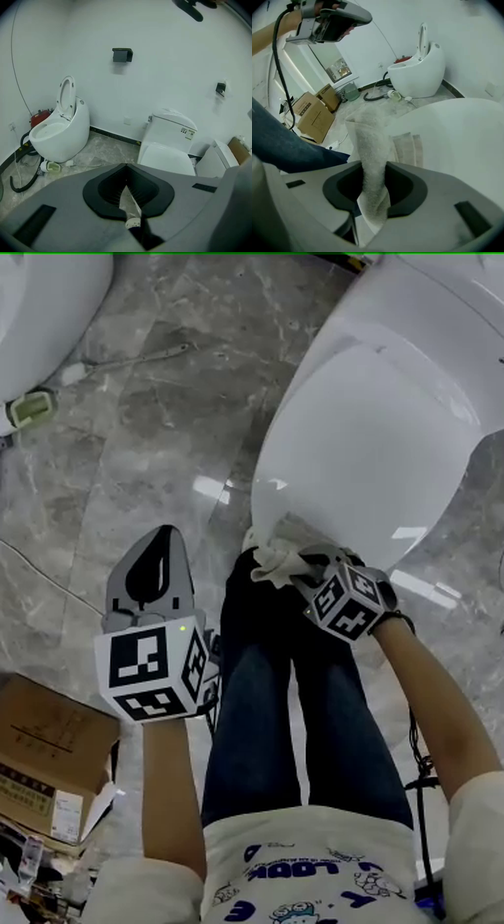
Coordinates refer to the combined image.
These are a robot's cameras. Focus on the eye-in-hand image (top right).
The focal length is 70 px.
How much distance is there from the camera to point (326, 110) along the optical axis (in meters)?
1.168

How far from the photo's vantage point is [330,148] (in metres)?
0.893

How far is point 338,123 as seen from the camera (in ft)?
3.892

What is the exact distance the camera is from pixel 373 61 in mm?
1179

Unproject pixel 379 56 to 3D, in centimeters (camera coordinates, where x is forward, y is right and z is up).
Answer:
(109.8, 4.7, 134.3)

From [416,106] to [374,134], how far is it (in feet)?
2.822

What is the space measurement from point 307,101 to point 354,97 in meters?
0.921

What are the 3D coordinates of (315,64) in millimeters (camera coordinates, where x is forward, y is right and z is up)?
(1170, -1586, 1562)

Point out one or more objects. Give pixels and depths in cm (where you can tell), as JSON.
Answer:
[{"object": "cloth", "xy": [371, 147], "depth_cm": 9.9}, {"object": "lid", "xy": [422, 40]}]

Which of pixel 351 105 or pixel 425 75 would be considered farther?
pixel 351 105

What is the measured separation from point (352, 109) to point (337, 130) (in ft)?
1.575

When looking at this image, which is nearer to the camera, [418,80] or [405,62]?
[418,80]

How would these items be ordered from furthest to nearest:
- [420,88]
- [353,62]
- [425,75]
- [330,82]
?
[330,82]
[353,62]
[420,88]
[425,75]

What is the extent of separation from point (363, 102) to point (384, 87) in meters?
0.528

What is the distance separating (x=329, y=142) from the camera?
0.977 m

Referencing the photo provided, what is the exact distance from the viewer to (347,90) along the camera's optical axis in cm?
143.3

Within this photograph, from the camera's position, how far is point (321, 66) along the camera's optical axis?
1249 millimetres

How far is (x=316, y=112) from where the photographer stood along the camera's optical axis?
99.5 cm
